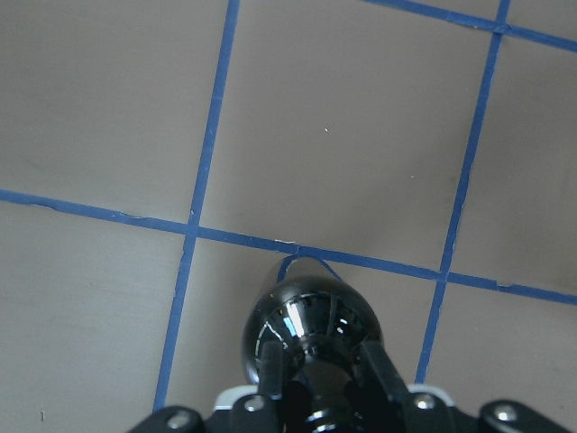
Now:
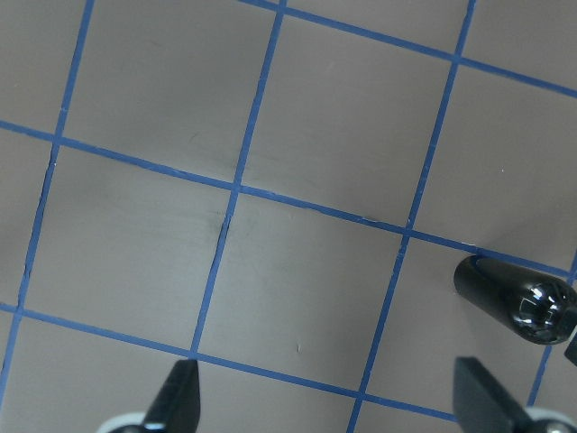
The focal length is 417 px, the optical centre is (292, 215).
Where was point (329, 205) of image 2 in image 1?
[67, 197]
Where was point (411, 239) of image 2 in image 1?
[198, 240]
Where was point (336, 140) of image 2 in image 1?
[67, 98]
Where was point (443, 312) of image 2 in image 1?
hidden
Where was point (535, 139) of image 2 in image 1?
[369, 81]
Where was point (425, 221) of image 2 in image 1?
[217, 212]
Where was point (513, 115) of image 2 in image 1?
[333, 48]
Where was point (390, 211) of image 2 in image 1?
[162, 201]
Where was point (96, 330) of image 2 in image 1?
out of view
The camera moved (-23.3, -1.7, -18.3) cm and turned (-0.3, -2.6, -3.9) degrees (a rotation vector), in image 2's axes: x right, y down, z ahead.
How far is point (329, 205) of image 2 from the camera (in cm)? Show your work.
In image 1: (67, 197)
Lens distortion: small
Corrected for the turn = (67, 197) rotated by (0.3, 2.6, 3.9) degrees = (93, 181)
Disparity in x = 93 - 329 = -236 px
Pixels from centre = 93 - 292 = -199 px
Depth = (focal length * move right - pixels from centre * move ahead) / disparity = (417 * (-23.3) - (-199) * (-18.3)) / (-236) = (-9716.1 - 3641.7) / (-236) = -13357.8 / (-236) = 56.6 cm
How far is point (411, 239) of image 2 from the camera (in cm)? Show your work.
In image 1: (198, 240)
Lens distortion: small
Corrected for the turn = (198, 240) rotated by (0.3, 2.6, 3.9) degrees = (216, 232)
Disparity in x = 216 - 411 = -195 px
Pixels from centre = 216 - 292 = -76 px
Depth = (focal length * move right - pixels from centre * move ahead) / disparity = (417 * (-23.3) - (-76) * (-18.3)) / (-195) = (-9716.1 - 1390.8) / (-195) = -11106.9 / (-195) = 57.0 cm
